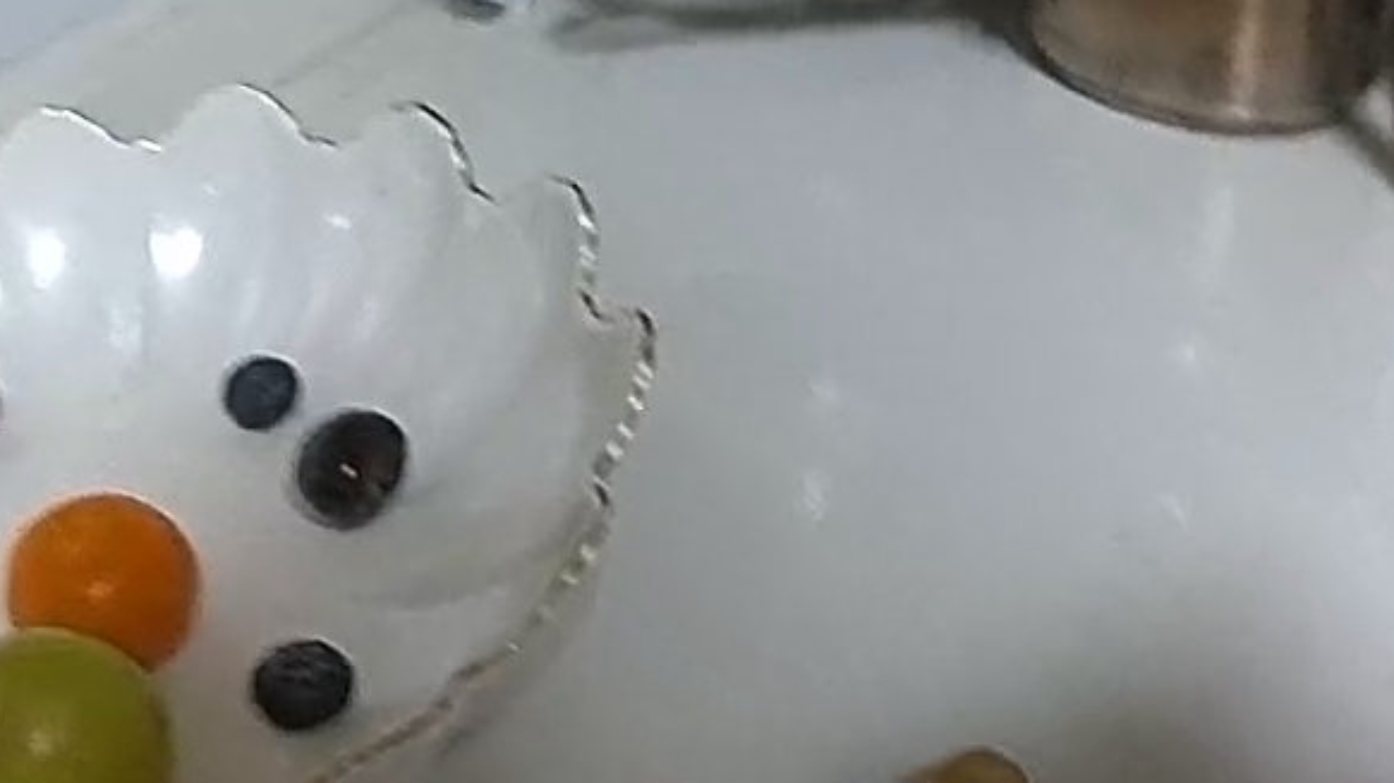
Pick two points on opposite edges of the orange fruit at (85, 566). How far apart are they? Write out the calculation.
Actual size ≈ 4.5 cm
Edge pixels: (14, 544), (199, 602)
Size in pixels = √((199 - 14)² + (602 - 544)²) = 194 px
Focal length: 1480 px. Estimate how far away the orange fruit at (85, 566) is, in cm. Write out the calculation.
Depth = focal length · actual size / size in pixels = 1480 · 4.5 / 194 = 34.3 cm
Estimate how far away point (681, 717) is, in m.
0.323
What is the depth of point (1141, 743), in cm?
30.0
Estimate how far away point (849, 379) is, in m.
0.404
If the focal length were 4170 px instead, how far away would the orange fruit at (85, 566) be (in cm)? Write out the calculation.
Depth = focal length · actual size / size in pixels = 4170 · 4.5 / 194 = 96.7 cm
